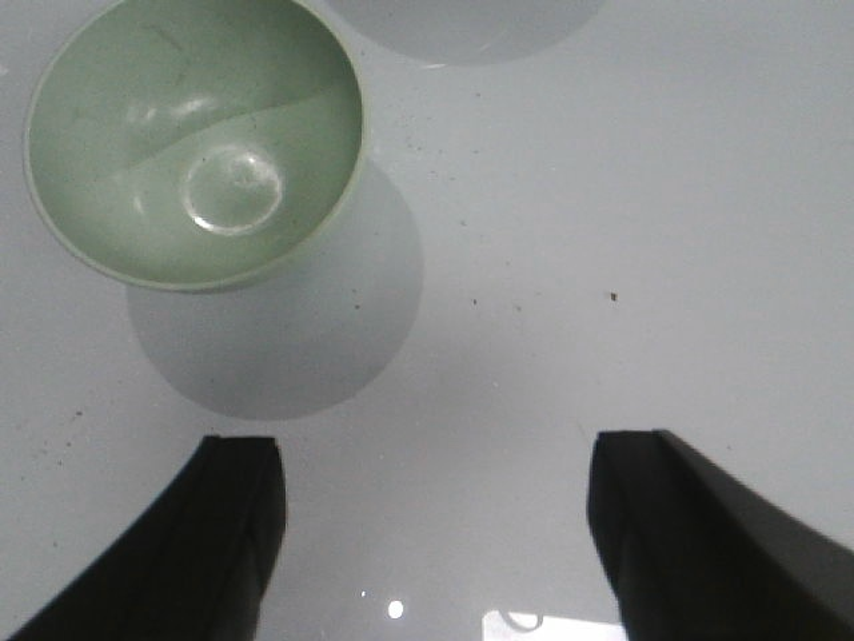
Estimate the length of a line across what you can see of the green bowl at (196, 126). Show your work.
Actual size ≈ 13.5 cm
Edge pixels: (27, 145), (362, 145)
Apparent size = 362 - 27 = 335 px
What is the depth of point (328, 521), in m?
0.277
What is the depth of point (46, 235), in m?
0.314
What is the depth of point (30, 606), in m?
0.271
